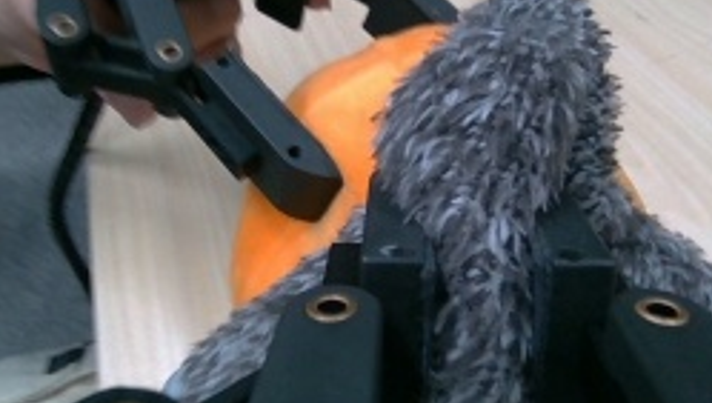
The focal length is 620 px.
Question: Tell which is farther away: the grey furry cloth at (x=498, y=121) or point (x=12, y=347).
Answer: Point (x=12, y=347)

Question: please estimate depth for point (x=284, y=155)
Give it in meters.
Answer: Roughly 0.138 m

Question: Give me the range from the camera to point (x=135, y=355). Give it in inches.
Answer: Roughly 10.1 in

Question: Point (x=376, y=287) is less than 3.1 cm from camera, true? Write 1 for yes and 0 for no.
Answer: 0

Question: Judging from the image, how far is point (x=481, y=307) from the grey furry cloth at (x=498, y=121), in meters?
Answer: Roughly 0.023 m

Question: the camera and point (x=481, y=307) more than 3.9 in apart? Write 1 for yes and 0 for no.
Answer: 0

